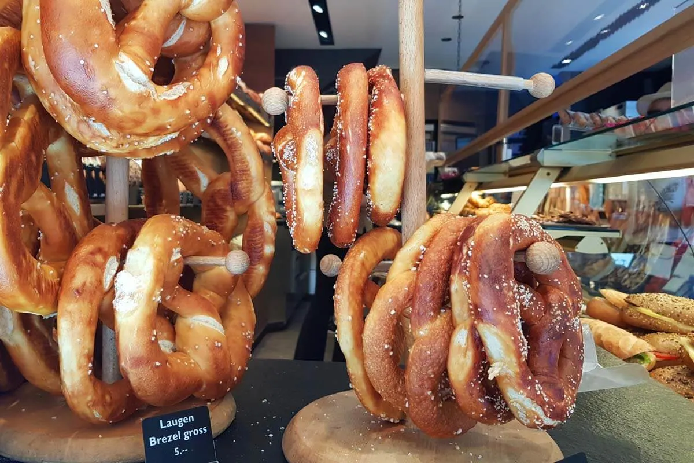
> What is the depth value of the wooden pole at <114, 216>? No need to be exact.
around 56 centimetres
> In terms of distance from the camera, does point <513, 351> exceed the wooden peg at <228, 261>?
no
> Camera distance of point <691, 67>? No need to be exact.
around 64 centimetres
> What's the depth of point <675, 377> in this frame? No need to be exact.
around 71 centimetres
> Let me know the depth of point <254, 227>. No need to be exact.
around 58 centimetres
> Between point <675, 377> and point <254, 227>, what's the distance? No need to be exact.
around 48 centimetres
